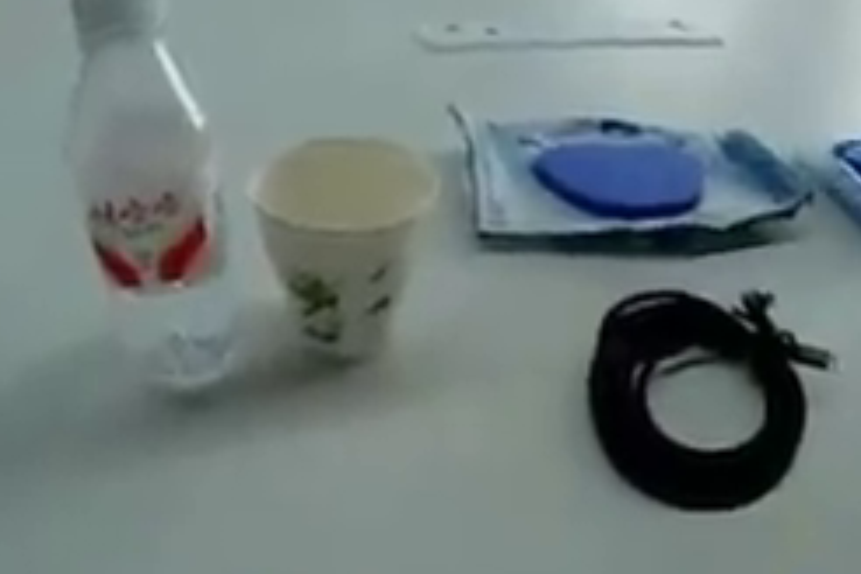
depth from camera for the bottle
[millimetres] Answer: Around 223 millimetres.
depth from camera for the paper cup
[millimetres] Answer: Around 313 millimetres.
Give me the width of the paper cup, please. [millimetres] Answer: Best guess: 61 millimetres.
